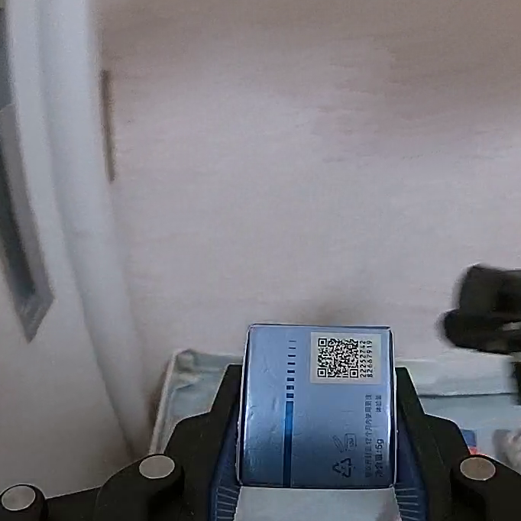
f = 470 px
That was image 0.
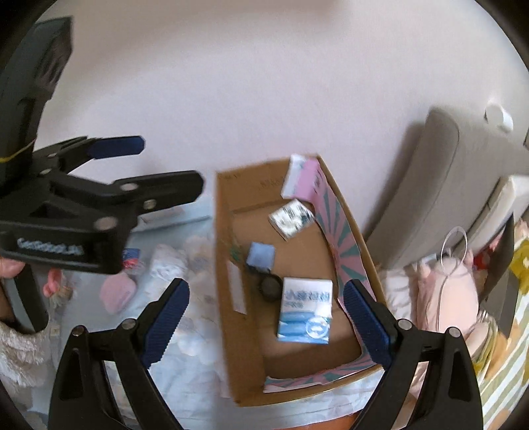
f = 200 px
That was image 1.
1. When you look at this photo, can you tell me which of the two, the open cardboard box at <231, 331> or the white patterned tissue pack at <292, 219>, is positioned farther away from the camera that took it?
Measured from the camera, the farther of the open cardboard box at <231, 331> and the white patterned tissue pack at <292, 219> is the white patterned tissue pack.
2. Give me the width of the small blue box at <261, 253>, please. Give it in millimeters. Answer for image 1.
To grasp the small blue box at <261, 253>, the gripper must open about 36 mm.
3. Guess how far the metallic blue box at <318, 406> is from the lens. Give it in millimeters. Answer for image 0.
The range from the camera to the metallic blue box at <318, 406> is 101 mm.
